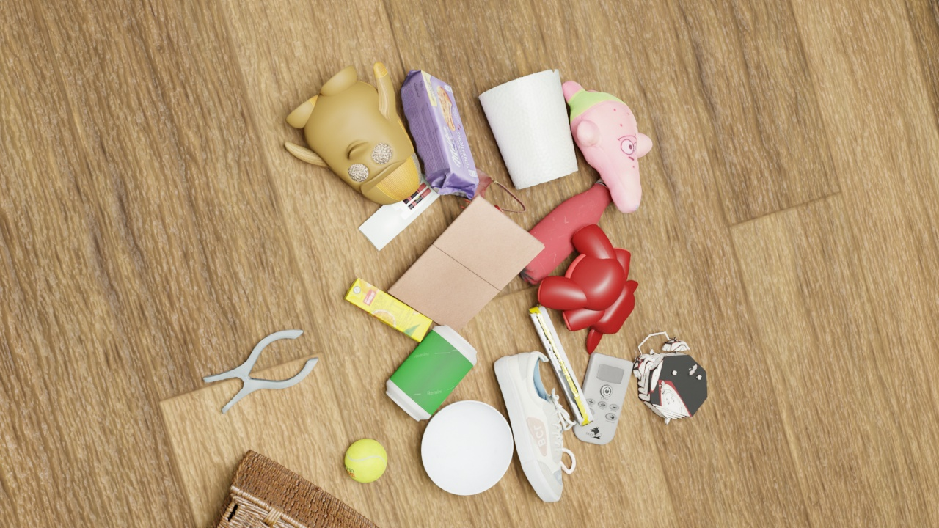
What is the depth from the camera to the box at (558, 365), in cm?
110.1
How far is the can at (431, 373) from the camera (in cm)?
105.3
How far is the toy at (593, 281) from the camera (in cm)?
109.4
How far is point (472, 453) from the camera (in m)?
1.03
